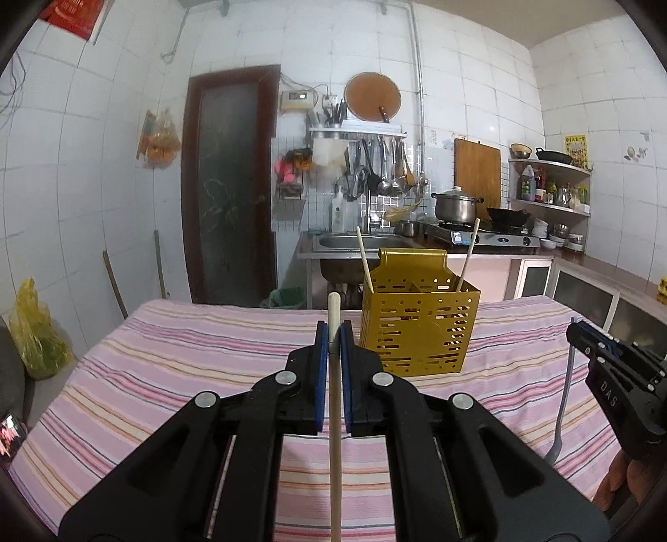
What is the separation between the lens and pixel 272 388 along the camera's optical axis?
7.0 centimetres

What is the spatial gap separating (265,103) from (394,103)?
82.0cm

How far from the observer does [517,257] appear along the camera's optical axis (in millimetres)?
1126

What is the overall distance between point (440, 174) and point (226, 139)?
141.6 cm

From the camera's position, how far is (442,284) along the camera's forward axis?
0.371 metres

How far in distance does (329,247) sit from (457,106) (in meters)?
1.408

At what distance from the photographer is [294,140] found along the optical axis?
1.421 meters

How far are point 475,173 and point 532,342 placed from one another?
61.56 inches

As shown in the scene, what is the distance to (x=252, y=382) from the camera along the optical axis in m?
0.302

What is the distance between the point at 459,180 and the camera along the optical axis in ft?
5.083

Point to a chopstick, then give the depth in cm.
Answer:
[335,438], 10.5 cm

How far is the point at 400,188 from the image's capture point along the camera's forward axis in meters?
1.483

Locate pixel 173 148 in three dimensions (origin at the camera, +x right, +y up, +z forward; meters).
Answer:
(-1.047, 0.767, 1.320)

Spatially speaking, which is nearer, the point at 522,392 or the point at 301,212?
the point at 522,392

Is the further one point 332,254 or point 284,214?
point 284,214

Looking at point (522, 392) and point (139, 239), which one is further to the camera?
point (139, 239)

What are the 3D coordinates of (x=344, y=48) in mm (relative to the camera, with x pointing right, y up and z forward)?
(75, 1450, 1263)

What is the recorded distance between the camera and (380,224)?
154.3 centimetres
